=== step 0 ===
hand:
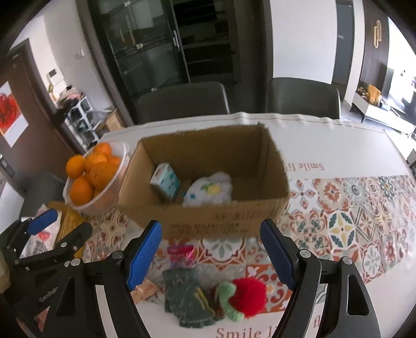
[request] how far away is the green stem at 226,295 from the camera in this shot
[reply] 18.7 centimeters.
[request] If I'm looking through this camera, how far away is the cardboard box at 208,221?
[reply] 21.1 centimeters.
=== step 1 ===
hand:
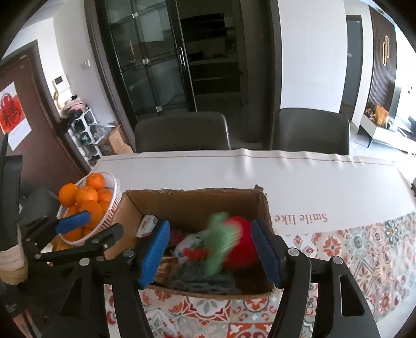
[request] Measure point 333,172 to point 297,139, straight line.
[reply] 18.4 centimeters.
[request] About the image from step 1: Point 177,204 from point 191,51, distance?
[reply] 330.1 centimeters.
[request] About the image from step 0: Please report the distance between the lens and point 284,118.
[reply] 49.7 centimeters.
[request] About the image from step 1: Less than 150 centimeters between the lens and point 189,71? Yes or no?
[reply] Yes.
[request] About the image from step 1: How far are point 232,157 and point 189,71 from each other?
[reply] 104.9 centimeters.
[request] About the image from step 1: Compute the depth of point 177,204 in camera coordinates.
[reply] 26.1 centimeters.
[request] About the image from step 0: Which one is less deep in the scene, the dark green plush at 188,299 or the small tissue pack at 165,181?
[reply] The dark green plush.
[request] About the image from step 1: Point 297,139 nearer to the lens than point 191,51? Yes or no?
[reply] Yes.
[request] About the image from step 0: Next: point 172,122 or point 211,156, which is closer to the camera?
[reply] Point 211,156.
